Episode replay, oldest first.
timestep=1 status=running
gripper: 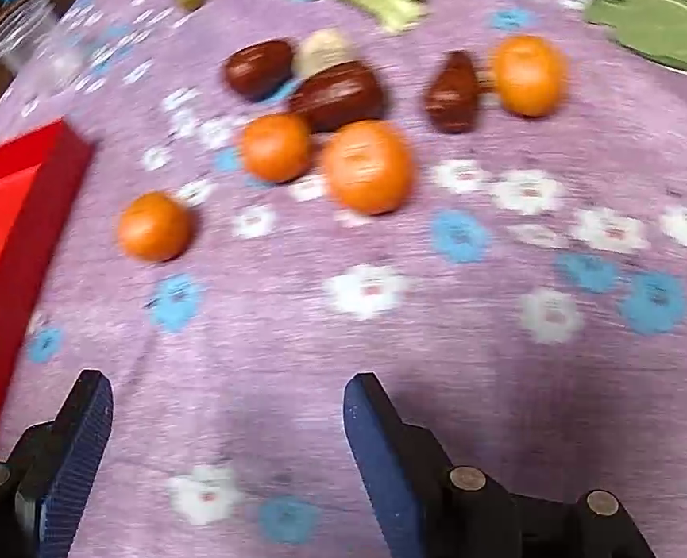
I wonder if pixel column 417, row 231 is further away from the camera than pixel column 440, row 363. Yes.
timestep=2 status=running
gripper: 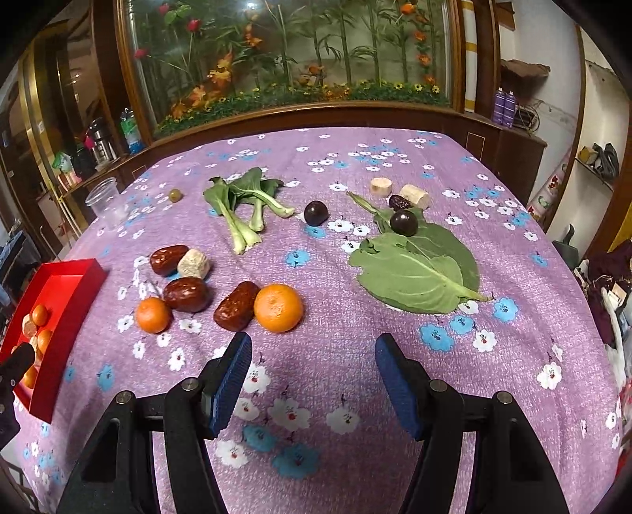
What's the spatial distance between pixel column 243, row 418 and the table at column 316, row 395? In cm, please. ~5 centimeters.
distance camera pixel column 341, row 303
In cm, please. ~19 centimeters.
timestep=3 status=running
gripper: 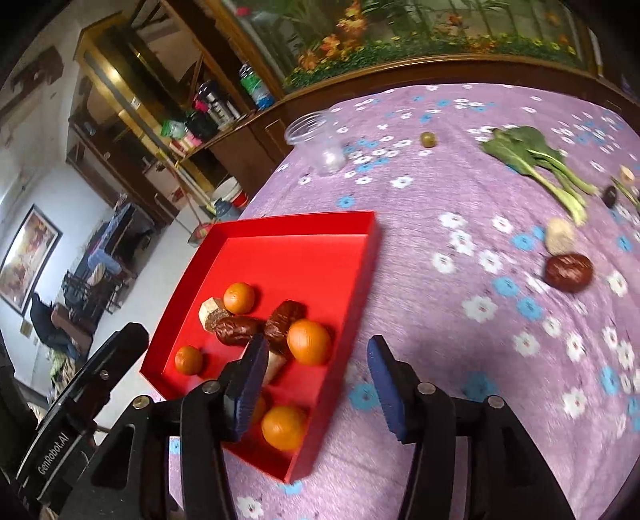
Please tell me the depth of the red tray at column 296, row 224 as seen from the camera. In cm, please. ~27 centimeters.
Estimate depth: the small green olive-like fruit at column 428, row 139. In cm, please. ~28 centimeters.
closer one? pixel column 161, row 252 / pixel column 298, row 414 Pixel column 298, row 414.
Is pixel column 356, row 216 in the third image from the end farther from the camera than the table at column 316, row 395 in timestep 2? Yes.
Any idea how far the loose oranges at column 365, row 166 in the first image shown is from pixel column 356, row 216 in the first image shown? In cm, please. ~3 centimeters.
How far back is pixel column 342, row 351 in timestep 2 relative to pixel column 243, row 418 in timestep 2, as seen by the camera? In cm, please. ~3 centimeters.
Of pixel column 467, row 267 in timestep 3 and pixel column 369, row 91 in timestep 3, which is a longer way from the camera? Pixel column 369, row 91 in timestep 3.
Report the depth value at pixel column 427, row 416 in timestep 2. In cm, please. ~6 centimeters.
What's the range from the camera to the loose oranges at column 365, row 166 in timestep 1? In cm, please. ~18 centimeters.
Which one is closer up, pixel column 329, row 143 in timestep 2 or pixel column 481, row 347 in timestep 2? Pixel column 481, row 347 in timestep 2.
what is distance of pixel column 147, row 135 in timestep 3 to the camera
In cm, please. ~149 centimeters.
